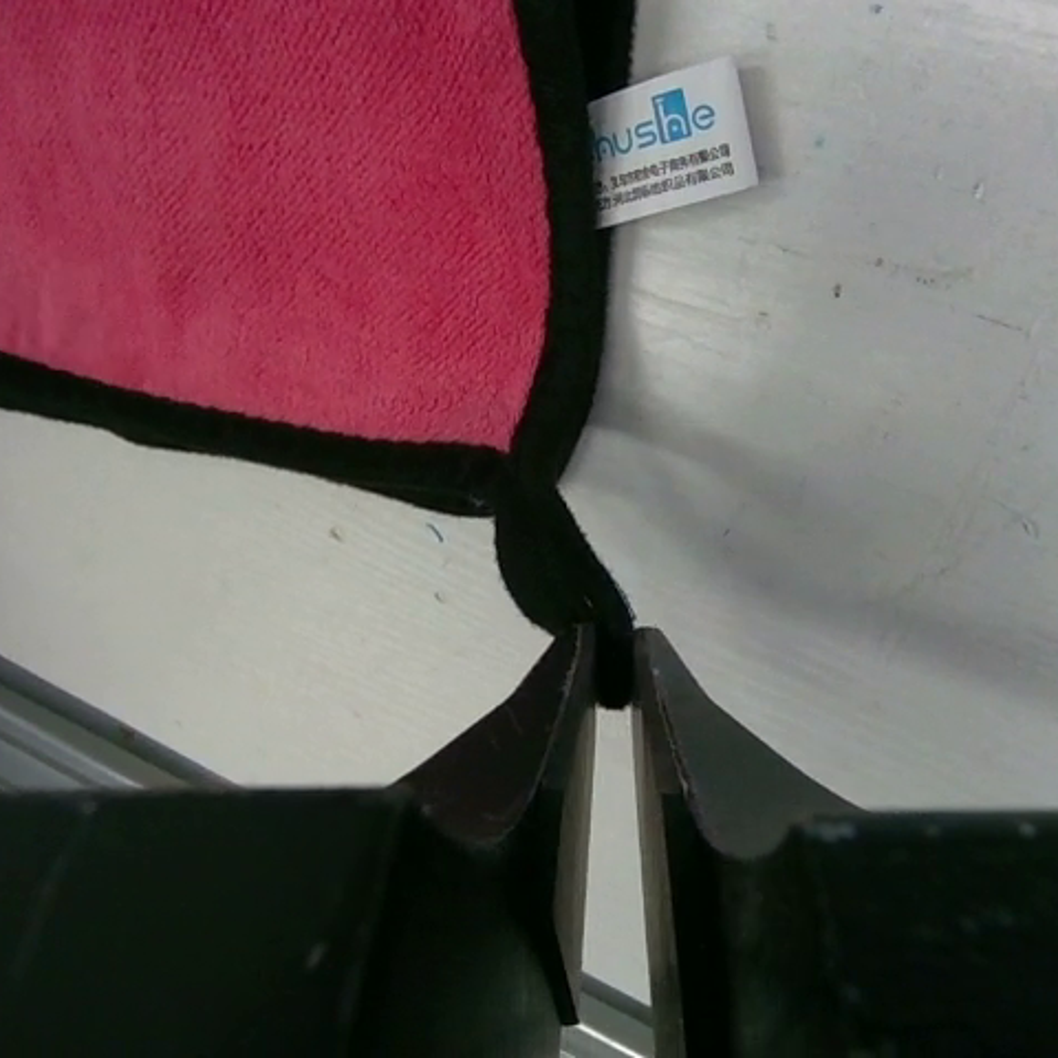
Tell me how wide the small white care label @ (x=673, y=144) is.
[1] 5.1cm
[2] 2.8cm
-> 2
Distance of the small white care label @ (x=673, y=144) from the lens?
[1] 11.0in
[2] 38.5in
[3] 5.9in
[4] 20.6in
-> 3
